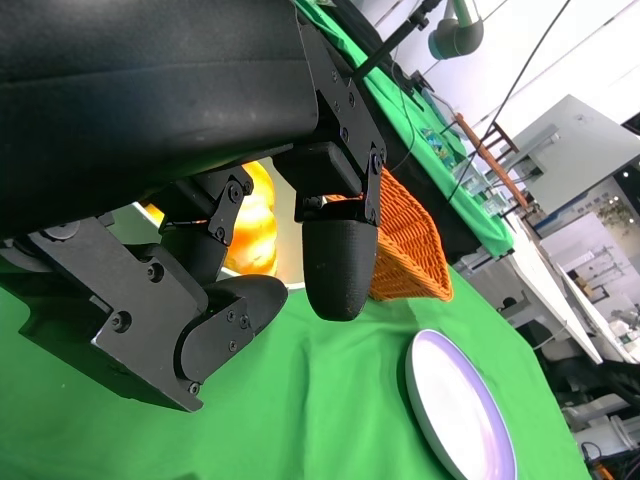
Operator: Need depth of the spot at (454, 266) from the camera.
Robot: Maybe 109.8 cm.
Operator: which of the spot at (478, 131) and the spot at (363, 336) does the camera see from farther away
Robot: The spot at (478, 131) lies farther out.
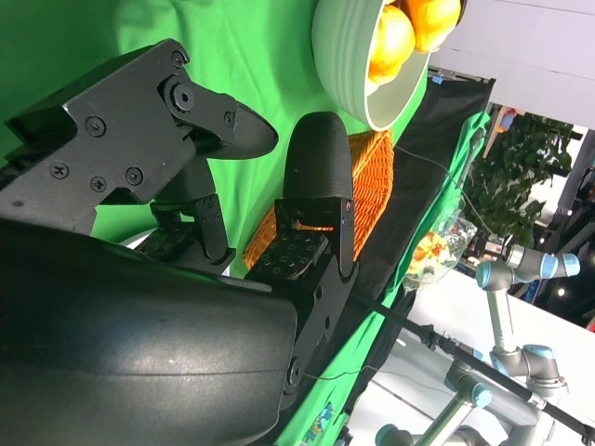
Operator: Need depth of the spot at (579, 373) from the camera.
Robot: Maybe 149.6 cm.
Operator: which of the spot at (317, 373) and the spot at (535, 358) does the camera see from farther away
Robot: The spot at (535, 358) lies farther out.
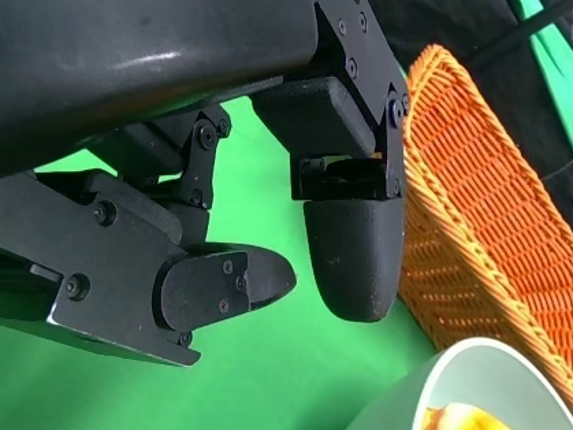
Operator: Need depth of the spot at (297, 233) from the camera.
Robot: Maybe 32.9 cm.
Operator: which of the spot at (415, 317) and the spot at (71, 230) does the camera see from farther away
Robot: The spot at (415, 317) lies farther out.
